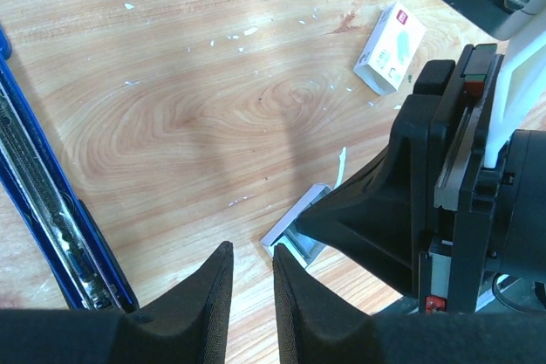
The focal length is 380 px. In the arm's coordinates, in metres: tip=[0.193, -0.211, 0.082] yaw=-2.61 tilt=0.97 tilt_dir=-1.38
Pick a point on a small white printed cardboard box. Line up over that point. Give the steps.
Small white printed cardboard box: pixel (399, 30)
Where the gripper would land: (197, 237)
Offset right in the picture ≈ 0.133 m
Offset up in the picture ≈ 0.140 m
Picture right, in the arm's axes = (cos(yaw), sin(yaw)) = (cos(-2.61), sin(-2.61)) = (-0.862, -0.507)
Picture up, in the arm's axes = (-sin(yaw), cos(yaw)) = (0.507, -0.862)
Move = offset right · picture right + offset up · picture up = 0.133 · (-0.862, -0.507) + 0.140 · (0.507, -0.862) = (-0.044, -0.188) m
New position = tip + move = (0.193, -0.211) + (-0.044, -0.188) = (0.149, -0.399) m
Length of the move = √((-0.044)² + (-0.188)²) = 0.193 m
Already lined up (within 0.02 m)? 0.193 ≥ 0.02, so no
